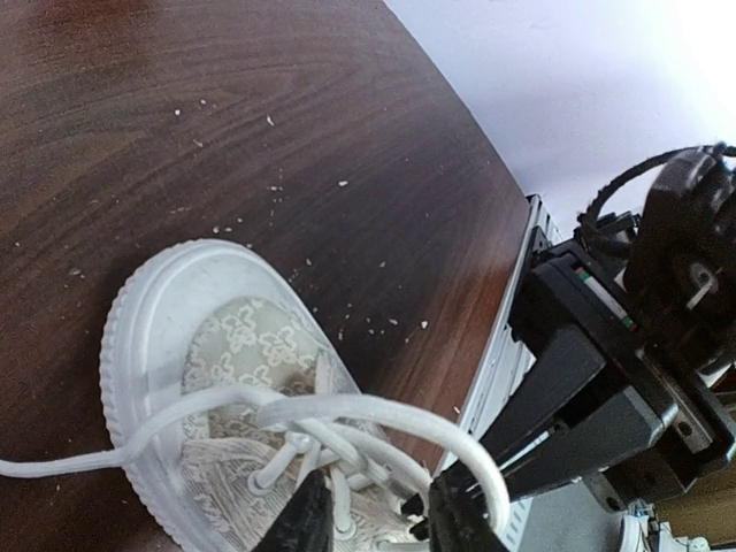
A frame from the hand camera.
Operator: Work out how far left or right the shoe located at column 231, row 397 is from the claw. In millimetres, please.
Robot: 46 mm to the left.
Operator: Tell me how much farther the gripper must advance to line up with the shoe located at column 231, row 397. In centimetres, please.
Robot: 2.3 cm.
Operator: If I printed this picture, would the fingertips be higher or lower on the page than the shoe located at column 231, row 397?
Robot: Lower.
